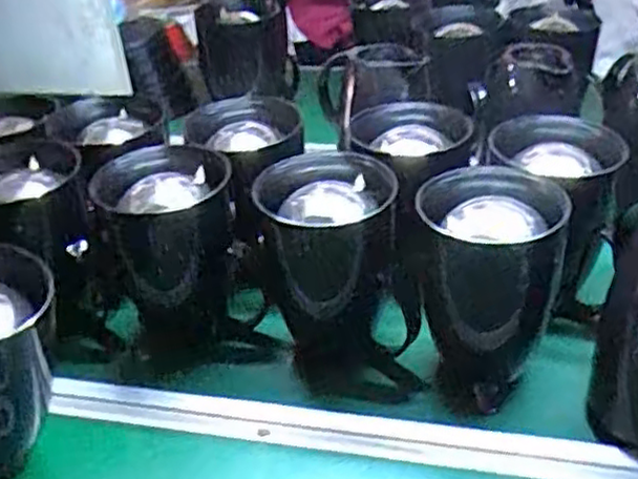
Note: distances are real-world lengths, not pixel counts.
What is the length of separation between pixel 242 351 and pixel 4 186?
29.9 centimetres

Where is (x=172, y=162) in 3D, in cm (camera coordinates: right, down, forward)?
(-15.0, -7.9, 77.0)

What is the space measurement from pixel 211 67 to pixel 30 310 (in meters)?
0.719

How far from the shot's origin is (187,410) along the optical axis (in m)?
0.708

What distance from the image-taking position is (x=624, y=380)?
0.632m

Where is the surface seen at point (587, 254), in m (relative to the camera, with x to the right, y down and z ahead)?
(0.274, 0.016, 0.746)

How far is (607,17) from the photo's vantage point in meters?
1.998

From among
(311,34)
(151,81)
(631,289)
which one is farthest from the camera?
(311,34)

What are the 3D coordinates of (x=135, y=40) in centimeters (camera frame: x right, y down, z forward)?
(-29.3, -31.9, 120.7)

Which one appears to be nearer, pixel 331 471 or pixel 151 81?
pixel 331 471

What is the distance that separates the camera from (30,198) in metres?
0.753

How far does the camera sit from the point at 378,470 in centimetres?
64.0

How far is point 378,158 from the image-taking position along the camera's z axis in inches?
28.47

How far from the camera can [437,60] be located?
3.406 ft

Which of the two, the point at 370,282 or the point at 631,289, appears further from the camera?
the point at 370,282

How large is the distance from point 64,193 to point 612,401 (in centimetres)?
55.6

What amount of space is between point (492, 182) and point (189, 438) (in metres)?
0.369

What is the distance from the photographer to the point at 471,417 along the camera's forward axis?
0.682 metres

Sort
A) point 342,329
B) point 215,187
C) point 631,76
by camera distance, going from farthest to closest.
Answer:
point 631,76 → point 342,329 → point 215,187

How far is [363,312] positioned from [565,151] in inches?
10.49

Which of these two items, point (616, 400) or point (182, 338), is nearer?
point (616, 400)

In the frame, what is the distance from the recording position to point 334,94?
0.972m

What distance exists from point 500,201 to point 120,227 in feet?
1.177
